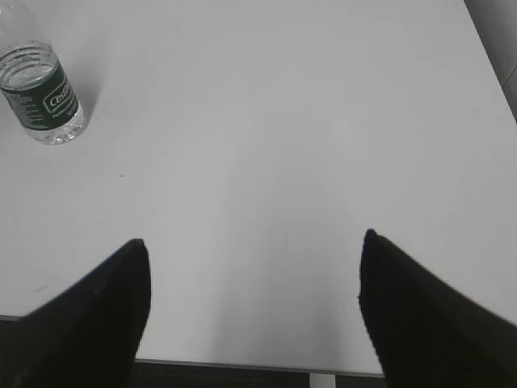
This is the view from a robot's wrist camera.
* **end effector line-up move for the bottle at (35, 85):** left by 19 centimeters, up by 0 centimeters
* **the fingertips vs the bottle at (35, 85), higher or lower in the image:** lower
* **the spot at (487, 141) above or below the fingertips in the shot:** above
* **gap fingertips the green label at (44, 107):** 32 centimeters
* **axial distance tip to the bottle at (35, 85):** 25 centimeters
